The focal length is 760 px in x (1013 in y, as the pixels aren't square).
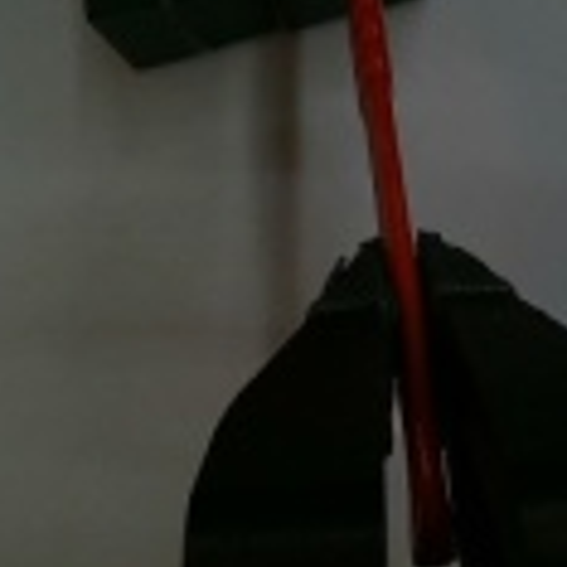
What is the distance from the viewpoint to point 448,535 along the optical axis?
0.107 m

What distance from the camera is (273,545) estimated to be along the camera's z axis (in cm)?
7.4

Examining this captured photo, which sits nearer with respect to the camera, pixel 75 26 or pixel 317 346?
pixel 317 346

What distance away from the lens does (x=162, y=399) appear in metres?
0.228

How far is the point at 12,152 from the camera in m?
0.239

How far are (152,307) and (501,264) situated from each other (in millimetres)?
102

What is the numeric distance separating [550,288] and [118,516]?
0.133 meters

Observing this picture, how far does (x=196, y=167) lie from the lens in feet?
0.752

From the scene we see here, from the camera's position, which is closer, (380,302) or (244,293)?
(380,302)

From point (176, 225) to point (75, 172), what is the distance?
3.4cm

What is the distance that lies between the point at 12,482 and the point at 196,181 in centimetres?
8.4

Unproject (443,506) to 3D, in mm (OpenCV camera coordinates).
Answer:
(23, 24, 108)

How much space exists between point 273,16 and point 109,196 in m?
0.064

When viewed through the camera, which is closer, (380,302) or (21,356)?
(380,302)

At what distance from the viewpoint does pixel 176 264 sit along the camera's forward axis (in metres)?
0.229

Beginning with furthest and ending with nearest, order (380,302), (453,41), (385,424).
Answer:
1. (453,41)
2. (380,302)
3. (385,424)

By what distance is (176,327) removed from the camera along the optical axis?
9.00 inches

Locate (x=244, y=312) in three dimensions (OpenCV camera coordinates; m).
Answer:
(-0.011, 0.006, 0.225)

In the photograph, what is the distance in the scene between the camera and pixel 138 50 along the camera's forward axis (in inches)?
8.64

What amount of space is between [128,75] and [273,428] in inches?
6.49

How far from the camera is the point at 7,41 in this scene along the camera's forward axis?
0.789 feet

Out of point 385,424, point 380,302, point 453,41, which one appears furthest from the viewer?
point 453,41

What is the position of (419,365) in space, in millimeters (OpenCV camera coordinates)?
(20, 9, 113)
